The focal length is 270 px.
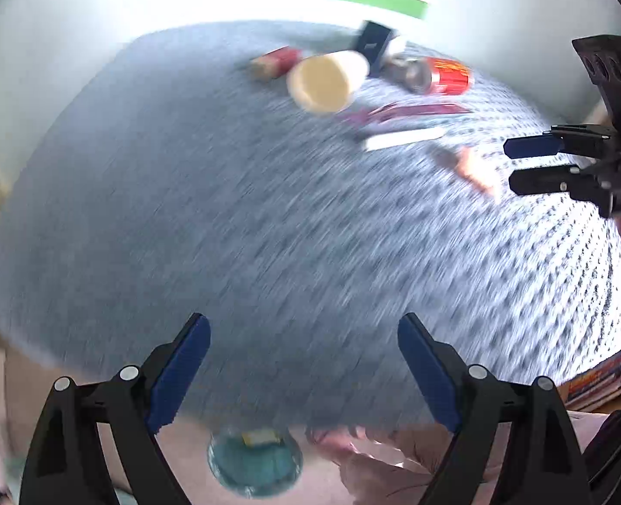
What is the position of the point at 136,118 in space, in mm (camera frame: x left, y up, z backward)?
(229, 179, -265)

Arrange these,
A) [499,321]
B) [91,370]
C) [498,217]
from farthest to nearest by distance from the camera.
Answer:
[498,217] > [499,321] > [91,370]

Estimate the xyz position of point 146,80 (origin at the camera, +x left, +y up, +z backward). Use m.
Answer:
(0.266, 0.284, -0.308)

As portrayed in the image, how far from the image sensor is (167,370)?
0.074m

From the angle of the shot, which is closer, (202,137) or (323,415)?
(323,415)

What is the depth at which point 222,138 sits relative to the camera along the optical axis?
255 millimetres

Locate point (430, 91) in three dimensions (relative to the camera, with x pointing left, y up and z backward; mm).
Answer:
(-176, 233, -307)

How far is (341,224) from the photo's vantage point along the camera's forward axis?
22.4cm

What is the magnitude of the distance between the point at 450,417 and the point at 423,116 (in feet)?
1.178

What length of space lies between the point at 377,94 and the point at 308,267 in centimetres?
27.5

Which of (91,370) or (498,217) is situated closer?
(91,370)

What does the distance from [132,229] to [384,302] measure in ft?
0.743

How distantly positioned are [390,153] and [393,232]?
0.102 m

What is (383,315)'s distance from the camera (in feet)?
0.637

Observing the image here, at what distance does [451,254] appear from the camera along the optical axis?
223 mm

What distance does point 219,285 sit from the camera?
192 millimetres

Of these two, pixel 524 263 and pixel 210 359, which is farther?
pixel 524 263

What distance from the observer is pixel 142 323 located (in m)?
0.172

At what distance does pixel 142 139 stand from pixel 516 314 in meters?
0.451

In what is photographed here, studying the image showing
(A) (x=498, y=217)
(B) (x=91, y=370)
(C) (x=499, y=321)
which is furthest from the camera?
(A) (x=498, y=217)

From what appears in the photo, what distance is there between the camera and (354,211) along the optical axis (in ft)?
0.758

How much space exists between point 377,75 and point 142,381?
442 millimetres

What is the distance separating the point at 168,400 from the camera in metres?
0.069
